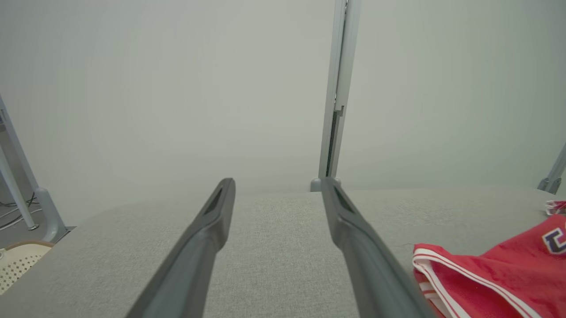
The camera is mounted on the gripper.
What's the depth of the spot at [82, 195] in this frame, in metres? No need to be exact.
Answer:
approx. 0.74 metres
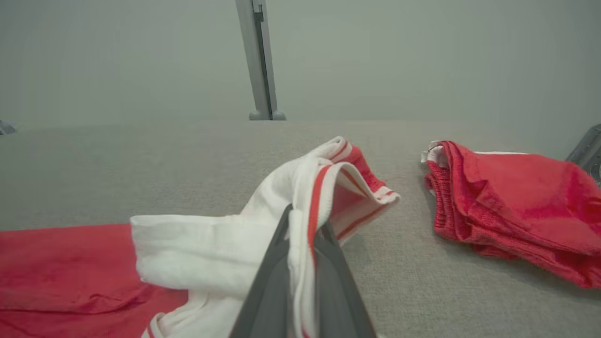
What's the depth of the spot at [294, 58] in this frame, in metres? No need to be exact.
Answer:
approx. 0.61 metres
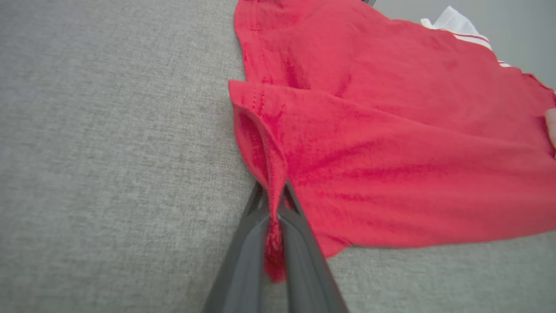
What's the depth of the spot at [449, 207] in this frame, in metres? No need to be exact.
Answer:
approx. 0.11 metres
